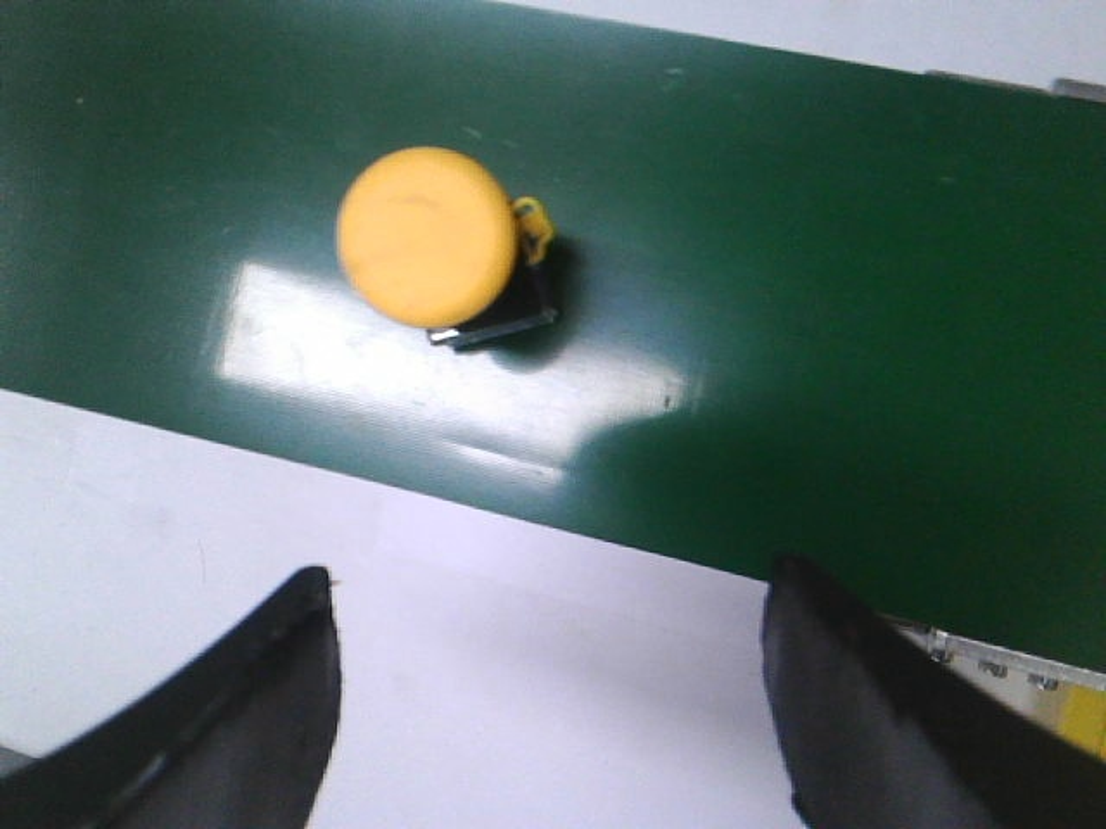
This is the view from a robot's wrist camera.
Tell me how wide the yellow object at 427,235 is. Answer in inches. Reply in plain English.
That'd be about 1.5 inches.

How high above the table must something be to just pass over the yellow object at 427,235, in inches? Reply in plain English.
It reaches 5.5 inches.

